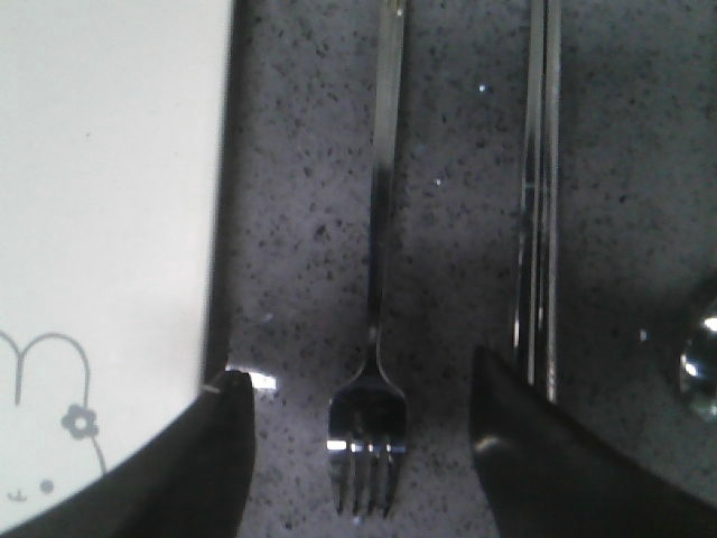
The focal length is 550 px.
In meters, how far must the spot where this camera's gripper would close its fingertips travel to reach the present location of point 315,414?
0.07

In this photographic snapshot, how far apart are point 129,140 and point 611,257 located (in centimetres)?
15.8

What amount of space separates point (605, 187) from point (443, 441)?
96 millimetres

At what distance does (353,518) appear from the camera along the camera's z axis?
180 millimetres

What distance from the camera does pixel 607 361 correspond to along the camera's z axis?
177 mm

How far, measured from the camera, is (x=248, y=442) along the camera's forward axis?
0.11m

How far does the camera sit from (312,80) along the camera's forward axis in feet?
0.58

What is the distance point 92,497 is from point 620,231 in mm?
163

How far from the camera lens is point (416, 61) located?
0.581 ft

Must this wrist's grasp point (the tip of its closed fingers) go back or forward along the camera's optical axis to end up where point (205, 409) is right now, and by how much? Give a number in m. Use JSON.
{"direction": "back", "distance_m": 0.023}

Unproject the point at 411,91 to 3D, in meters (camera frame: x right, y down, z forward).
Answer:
(0.018, -0.053, 0.177)

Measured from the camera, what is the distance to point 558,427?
0.09 metres

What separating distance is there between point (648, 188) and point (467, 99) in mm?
64

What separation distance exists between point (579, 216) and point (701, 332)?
52 mm

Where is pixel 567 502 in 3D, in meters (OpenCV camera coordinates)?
(0.027, 0.031, 0.071)

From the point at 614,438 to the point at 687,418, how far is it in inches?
0.94

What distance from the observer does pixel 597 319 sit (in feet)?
0.58

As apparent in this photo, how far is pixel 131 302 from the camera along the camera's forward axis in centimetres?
17.8

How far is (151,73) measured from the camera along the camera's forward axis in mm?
177

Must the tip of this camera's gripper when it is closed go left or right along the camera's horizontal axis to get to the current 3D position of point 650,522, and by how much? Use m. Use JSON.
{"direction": "right", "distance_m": 0.030}

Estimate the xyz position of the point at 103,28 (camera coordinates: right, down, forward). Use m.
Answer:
(-0.080, -0.072, 0.177)

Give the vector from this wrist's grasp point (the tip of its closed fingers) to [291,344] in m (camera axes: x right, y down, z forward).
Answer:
(-0.023, -0.003, 0.062)
